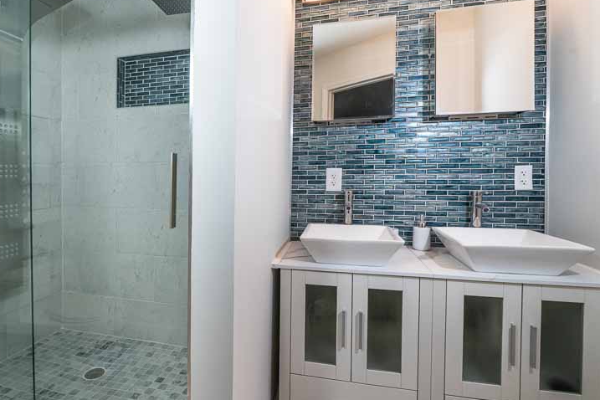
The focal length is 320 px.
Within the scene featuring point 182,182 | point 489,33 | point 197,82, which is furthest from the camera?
point 489,33

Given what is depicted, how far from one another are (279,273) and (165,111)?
97 cm

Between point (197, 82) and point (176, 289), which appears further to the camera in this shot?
point (176, 289)

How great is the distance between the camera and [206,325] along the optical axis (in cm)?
99

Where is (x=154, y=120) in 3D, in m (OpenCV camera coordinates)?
(-0.71, -0.38, 1.44)

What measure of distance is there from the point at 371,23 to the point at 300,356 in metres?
1.87

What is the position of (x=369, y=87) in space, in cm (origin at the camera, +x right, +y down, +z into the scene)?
(39, -68, 195)

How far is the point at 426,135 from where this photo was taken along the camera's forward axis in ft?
6.60

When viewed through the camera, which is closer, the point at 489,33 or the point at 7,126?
the point at 7,126

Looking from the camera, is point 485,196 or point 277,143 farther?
point 485,196

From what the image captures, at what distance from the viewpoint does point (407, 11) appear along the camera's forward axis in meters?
1.97

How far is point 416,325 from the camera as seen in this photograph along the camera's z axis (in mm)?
1545

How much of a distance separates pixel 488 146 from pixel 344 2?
1.21m

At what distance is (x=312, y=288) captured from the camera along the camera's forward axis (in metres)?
1.57

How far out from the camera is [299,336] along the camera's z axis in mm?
1582

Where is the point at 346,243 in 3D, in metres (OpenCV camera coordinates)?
(0.19, 0.19, 1.50)

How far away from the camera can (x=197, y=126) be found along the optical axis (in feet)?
3.06

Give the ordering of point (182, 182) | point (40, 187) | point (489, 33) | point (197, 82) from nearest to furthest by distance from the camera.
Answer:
point (197, 82) < point (182, 182) < point (40, 187) < point (489, 33)

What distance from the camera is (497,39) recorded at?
185cm

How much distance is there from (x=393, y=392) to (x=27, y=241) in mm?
1756

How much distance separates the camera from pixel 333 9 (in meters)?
2.01

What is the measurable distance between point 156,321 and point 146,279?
0.22 metres

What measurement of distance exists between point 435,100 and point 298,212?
1.04 meters
